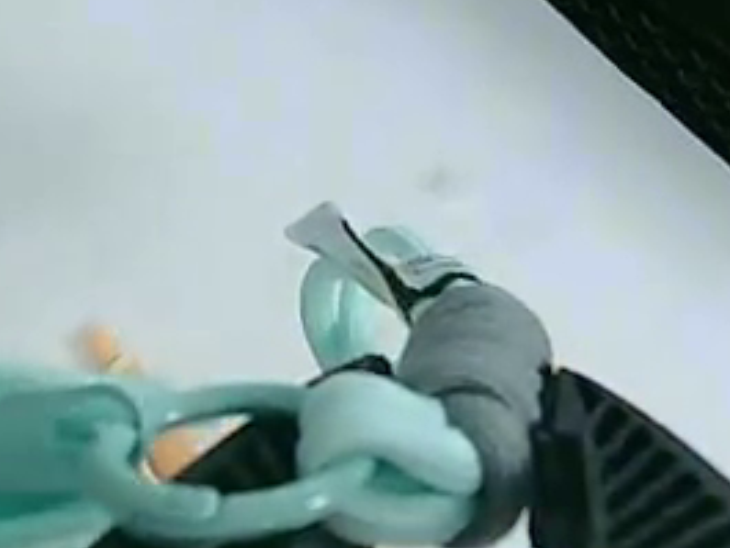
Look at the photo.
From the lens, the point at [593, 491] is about 11 centimetres away.
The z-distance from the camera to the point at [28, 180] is 37 centimetres.
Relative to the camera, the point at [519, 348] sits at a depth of 14 centimetres.
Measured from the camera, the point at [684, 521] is 11 centimetres away.
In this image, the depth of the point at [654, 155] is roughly 45 centimetres.
